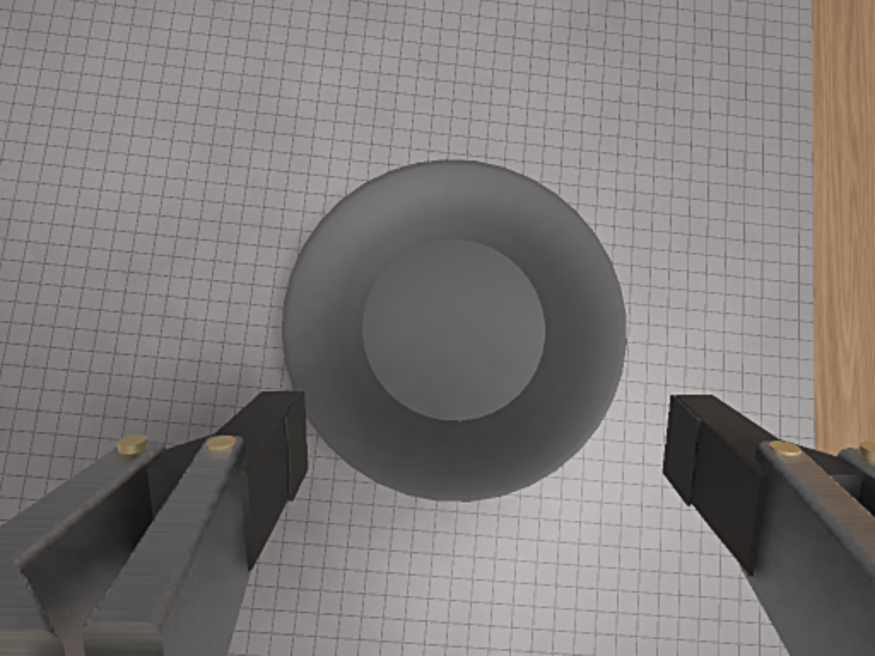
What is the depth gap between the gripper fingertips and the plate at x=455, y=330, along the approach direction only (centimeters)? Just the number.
11.9
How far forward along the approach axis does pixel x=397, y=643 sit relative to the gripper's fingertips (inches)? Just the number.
2.9
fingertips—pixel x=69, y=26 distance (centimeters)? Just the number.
27.0
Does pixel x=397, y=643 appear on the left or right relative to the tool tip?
left
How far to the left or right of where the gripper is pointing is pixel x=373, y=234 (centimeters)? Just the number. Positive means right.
-3.9
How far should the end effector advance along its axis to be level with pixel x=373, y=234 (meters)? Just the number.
0.125
